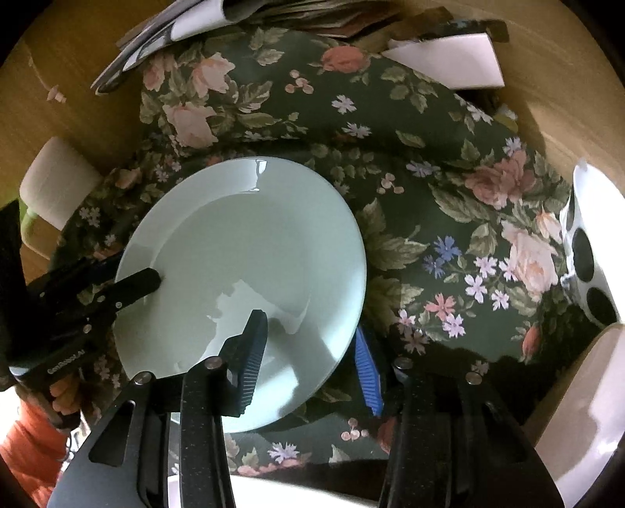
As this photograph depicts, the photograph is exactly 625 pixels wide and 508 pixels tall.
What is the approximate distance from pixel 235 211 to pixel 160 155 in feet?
0.46

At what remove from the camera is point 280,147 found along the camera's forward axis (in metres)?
0.17

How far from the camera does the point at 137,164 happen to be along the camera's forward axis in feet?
0.68

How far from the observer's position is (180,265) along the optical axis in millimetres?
162

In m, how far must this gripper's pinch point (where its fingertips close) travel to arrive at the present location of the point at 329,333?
0.02

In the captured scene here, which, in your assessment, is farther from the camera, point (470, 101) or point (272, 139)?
point (272, 139)

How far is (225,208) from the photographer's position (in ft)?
0.56

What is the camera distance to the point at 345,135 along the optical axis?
5.02 inches

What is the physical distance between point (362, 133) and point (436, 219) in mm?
67

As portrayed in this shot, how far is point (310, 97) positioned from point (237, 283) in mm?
116

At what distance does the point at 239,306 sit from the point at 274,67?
0.450ft

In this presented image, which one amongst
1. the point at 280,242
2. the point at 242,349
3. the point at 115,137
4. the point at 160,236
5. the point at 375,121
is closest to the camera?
the point at 242,349

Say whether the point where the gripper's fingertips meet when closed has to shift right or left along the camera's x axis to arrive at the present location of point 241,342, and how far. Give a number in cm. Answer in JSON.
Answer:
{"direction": "left", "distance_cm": 2.6}

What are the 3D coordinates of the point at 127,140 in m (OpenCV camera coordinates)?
(-0.218, -0.144, 0.209)

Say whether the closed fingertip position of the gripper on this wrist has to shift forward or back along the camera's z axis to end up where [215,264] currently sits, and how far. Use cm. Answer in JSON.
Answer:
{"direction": "forward", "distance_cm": 2.5}

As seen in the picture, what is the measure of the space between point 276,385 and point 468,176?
17.5 cm

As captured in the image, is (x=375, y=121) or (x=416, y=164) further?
(x=416, y=164)

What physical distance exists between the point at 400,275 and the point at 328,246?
42 mm

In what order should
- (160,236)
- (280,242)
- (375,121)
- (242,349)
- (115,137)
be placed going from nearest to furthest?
(242,349) → (375,121) → (280,242) → (160,236) → (115,137)

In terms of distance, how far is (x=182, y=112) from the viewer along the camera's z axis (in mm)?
139

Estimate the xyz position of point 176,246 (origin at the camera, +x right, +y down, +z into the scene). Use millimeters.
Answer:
(-101, -9, 169)

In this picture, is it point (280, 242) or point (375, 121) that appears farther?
point (280, 242)

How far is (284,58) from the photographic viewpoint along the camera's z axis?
3.55 inches

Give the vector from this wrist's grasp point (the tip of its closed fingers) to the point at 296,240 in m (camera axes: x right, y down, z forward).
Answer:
(-0.007, -0.047, 0.015)

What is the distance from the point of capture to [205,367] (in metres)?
0.07

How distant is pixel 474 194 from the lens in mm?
131

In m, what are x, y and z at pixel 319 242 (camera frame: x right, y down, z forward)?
(0.007, -0.008, 0.134)
